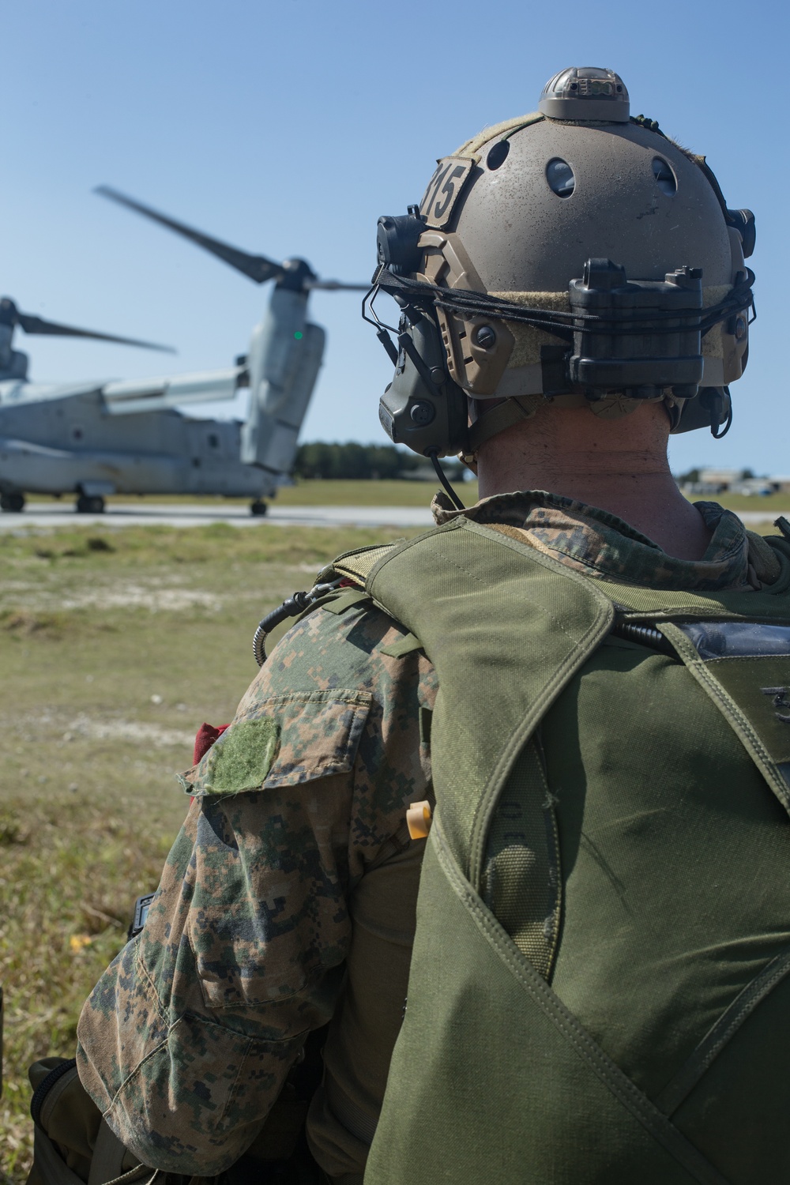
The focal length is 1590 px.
Q: What's the physical length of the headset ear cup @ <424, 395>? Measure in millimeters. Return JSON.
A: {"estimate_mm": 96}
Q: how far is it the tan helmet shell @ <569, 234> to the combat helmet @ <562, 276>
Measure in millimeters. Return JSON.
A: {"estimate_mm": 29}
Q: is the combat helmet over 100 mm wide
Return JSON.
A: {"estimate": true}
Q: Looking at the tan helmet shell, how wide is it? Measure in millimeters. Return JSON.
A: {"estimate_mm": 210}
Q: Tell me if the headset ear cup @ <424, 395> is wider than 40 mm. Return JSON.
A: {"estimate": true}
